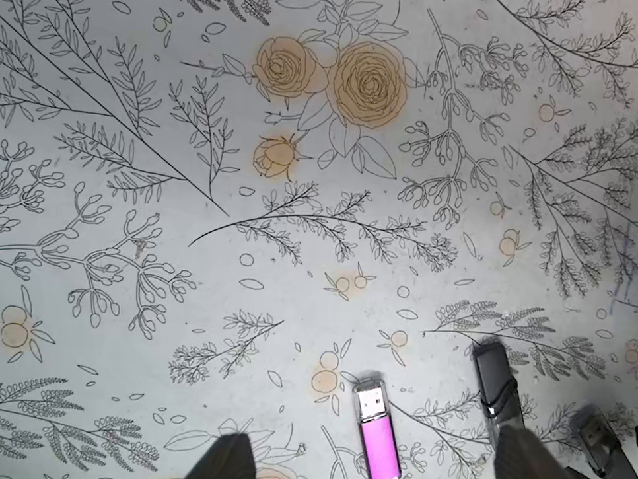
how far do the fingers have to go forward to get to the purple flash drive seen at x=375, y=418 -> approximately 8.6 centimetres
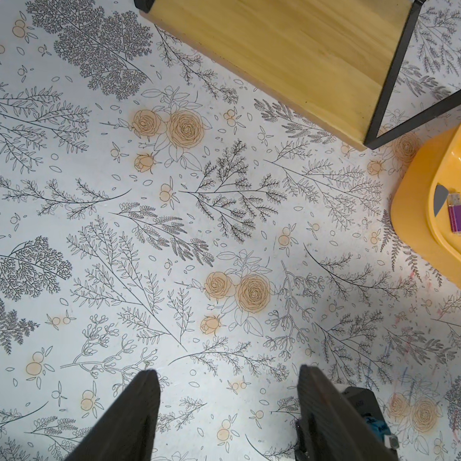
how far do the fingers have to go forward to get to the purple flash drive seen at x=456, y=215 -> approximately 23.9 centimetres
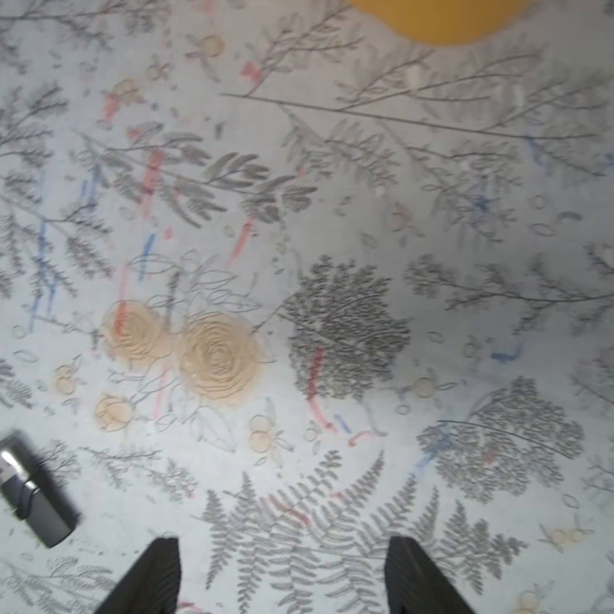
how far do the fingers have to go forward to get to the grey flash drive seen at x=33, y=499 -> approximately 7.1 centimetres
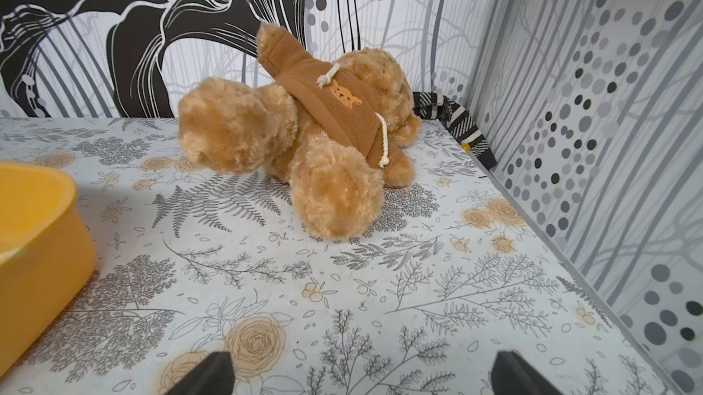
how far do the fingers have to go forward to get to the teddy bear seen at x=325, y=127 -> approximately 21.3 centimetres
